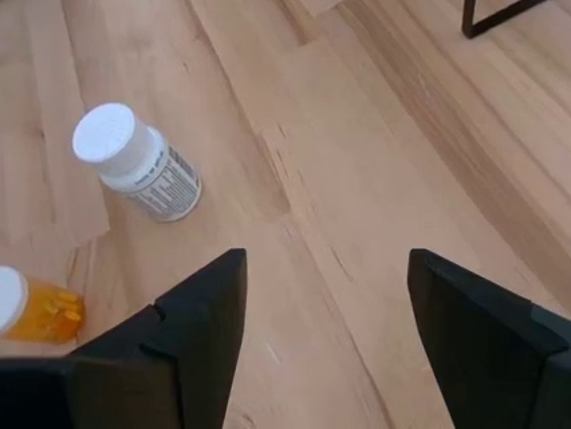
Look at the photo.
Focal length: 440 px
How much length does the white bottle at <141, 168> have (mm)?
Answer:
Somewhere around 99 mm.
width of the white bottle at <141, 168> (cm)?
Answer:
roughly 4.6 cm
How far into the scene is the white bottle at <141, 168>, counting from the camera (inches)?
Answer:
About 11.1 in from the camera.
